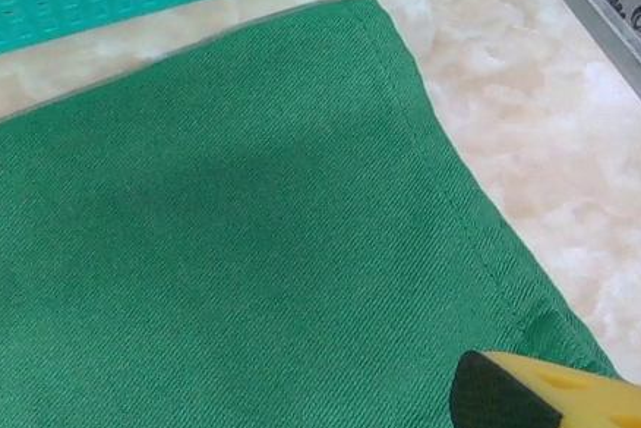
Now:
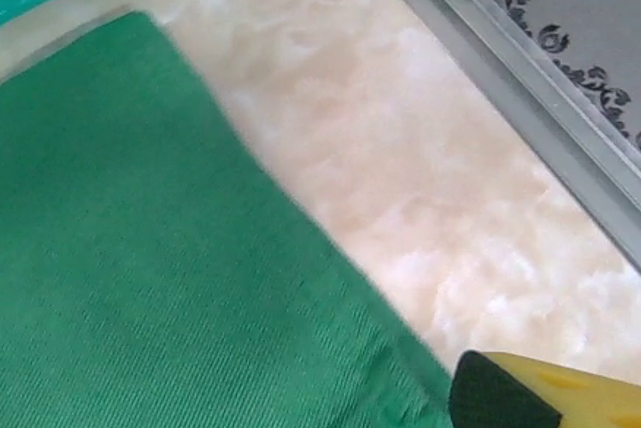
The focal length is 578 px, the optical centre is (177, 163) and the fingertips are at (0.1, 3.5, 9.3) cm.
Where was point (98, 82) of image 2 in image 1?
[320, 43]
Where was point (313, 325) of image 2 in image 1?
[480, 283]
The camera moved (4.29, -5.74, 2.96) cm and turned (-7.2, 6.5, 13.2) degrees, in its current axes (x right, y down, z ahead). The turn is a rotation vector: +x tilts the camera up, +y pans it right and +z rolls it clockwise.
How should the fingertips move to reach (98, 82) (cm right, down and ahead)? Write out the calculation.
Same point in image 1: (320, 43)
Lens distortion: small
Without the rotation = (320, 43) rotated by (7.2, -6.5, -13.2) degrees = (217, -55)
Disparity in y = -55 - 82 = -137 px
Pixels from centre = -55 - 163 = -218 px
Depth = (focal length * move down - pixels from centre * move ahead) / disparity = (578 * (-5.74) - (-218) * 2.96) / (-137) = (-3317.72 - (-645.28)) / (-137) = -2672.44 / (-137) = 19.5 cm
Right of the camera = (x - centre x) * depth / focal length = (98 - 177) * 19.5 / 578 = -2.7 cm
Down from the camera = (y - centre y) * depth / focal length = (82 - 163) * 19.5 / 578 = -2.7 cm
From the fingertips = (right, down, depth) - fingertips = (-2.7, -2.7, 19.5) - (0.1, 3.5, 9.3) = (-2.8, -6.2, 10.2) cm
Between the fingers? no
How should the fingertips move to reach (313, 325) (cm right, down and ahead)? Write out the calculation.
Same point in image 1: (480, 283)
Lens distortion: small
Without the rotation = (480, 283) rotated by (7.2, -6.5, -13.2) degrees = (408, 145)
Disparity in y = 145 - 325 = -180 px
Pixels from centre = 145 - 163 = -18 px
Depth = (focal length * move down - pixels from centre * move ahead) / disparity = (578 * (-5.74) - (-18) * 2.96) / (-180) = (-3317.72 - (-53.28)) / (-180) = -3264.44 / (-180) = 18.1 cm
Right of the camera = (x - centre x) * depth / focal length = (313 - 177) * 18.1 / 578 = 4.3 cm
Down from the camera = (y - centre y) * depth / focal length = (325 - 163) * 18.1 / 578 = 5.1 cm
From the fingertips = (right, down, depth) - fingertips = (4.3, 5.1, 18.1) - (0.1, 3.5, 9.3) = (4.2, 1.6, 8.8) cm
Between the fingers? no
